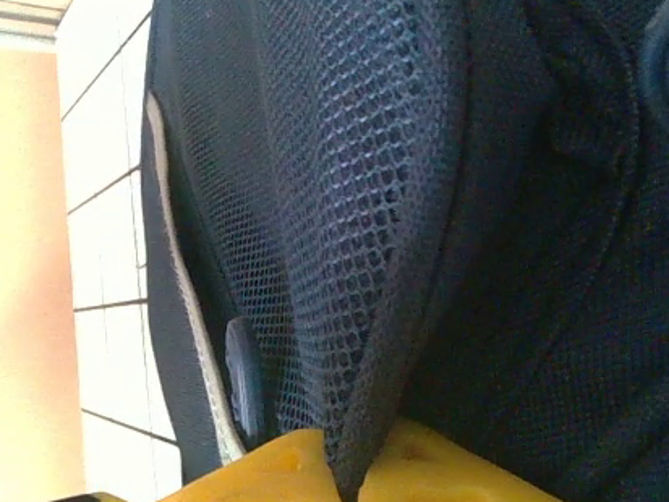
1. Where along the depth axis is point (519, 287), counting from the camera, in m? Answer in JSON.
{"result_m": 0.096}
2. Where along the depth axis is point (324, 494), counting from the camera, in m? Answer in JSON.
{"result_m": 0.072}
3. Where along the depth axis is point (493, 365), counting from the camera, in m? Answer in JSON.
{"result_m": 0.098}
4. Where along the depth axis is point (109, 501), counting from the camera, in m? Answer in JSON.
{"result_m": 0.176}
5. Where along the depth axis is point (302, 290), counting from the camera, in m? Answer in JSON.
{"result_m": 0.093}
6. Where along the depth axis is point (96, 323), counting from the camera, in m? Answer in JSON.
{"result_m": 0.592}
